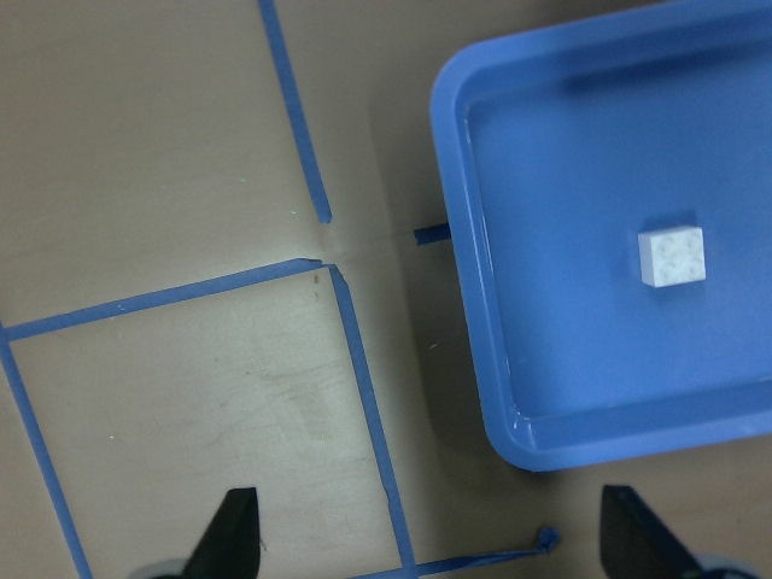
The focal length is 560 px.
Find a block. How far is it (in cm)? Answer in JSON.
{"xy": [671, 252], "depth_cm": 34.7}
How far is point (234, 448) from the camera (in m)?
0.398
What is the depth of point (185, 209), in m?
0.369
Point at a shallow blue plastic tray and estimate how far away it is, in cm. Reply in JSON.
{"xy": [588, 133], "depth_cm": 35.5}
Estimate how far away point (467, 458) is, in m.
0.397
